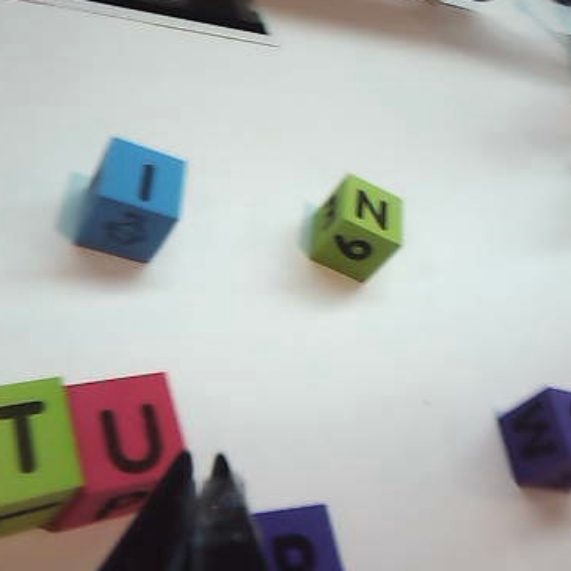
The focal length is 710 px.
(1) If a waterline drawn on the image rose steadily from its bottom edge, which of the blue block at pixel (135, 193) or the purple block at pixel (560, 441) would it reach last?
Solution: the blue block
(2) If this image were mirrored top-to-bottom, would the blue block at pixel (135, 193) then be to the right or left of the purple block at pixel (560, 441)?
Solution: left
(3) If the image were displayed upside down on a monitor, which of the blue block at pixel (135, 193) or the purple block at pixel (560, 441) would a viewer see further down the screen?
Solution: the blue block
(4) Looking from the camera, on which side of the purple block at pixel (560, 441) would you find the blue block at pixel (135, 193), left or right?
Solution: left
